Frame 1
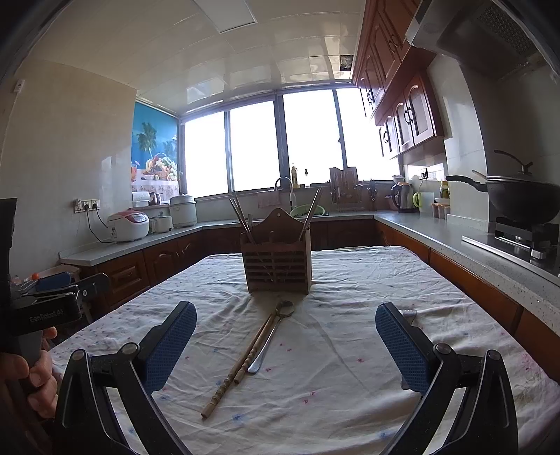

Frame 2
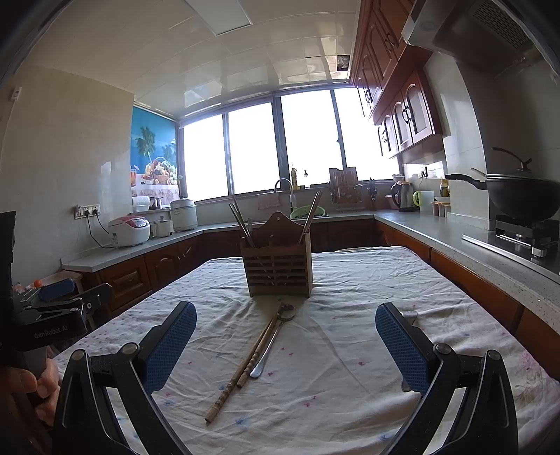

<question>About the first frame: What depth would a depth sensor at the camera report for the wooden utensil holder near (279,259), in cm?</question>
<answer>About 46.4 centimeters.</answer>
